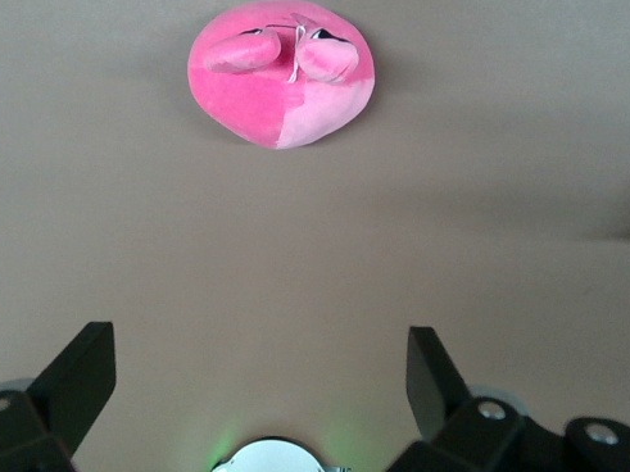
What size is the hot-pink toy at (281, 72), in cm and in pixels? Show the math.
Real span ~ 16.8 cm
Edge pixels: (202, 32), (359, 111)
Span in the image = sqrt((359 - 202)**2 + (111 - 32)**2) = 176 px
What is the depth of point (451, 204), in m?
0.572
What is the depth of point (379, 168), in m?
0.570
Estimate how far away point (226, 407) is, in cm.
66.5
